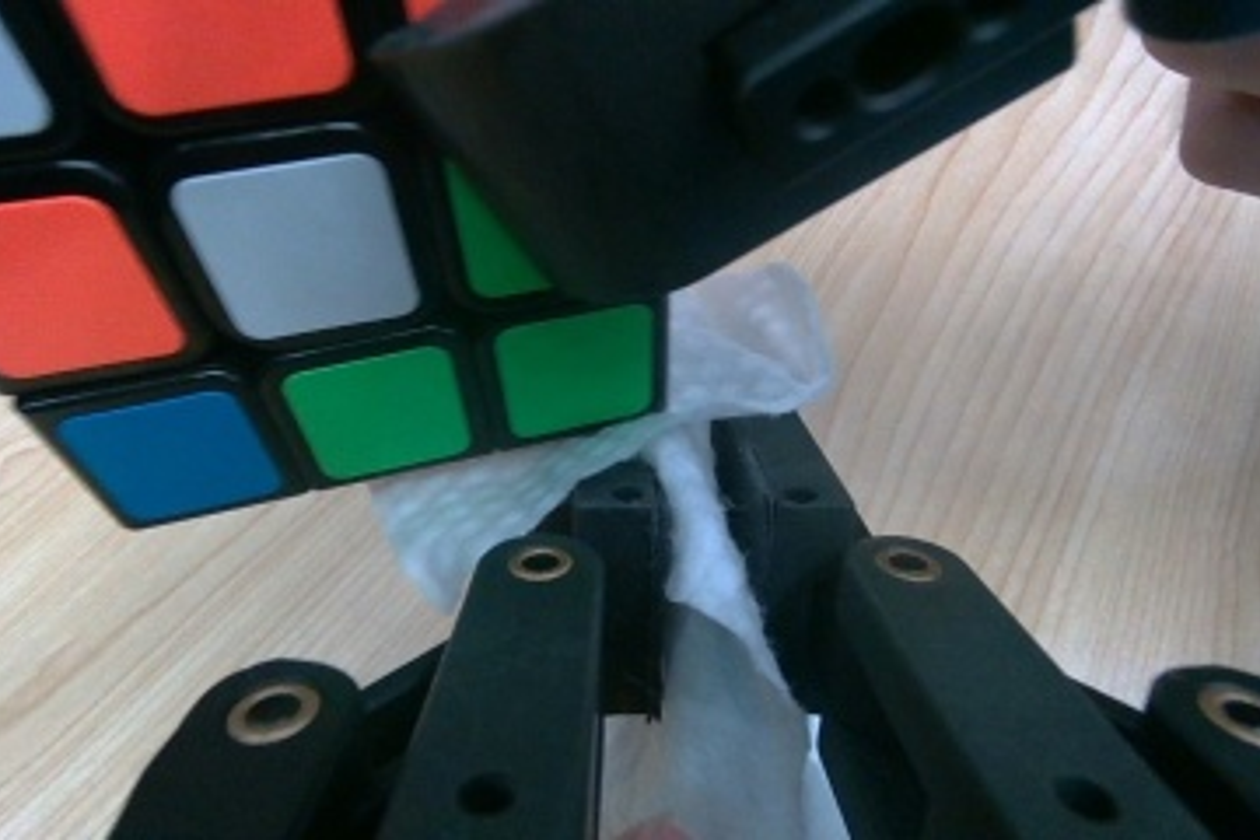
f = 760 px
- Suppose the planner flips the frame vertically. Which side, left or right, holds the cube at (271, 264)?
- left
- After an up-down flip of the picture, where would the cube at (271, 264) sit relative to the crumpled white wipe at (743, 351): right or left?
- left
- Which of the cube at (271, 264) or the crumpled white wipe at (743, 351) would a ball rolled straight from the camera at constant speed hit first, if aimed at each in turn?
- the cube
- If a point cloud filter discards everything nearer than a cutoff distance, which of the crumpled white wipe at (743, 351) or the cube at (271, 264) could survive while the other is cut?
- the crumpled white wipe
